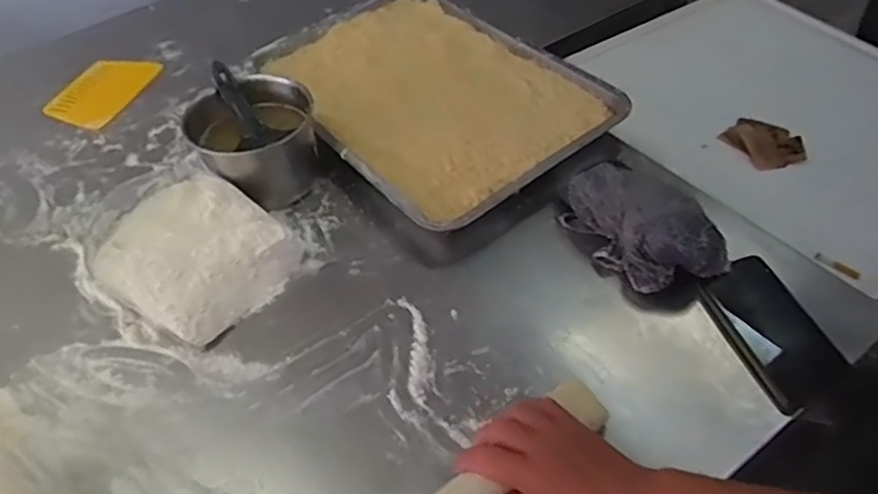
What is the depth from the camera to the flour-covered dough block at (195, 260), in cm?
76.2
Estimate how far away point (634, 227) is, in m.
0.705
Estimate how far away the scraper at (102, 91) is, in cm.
104.5
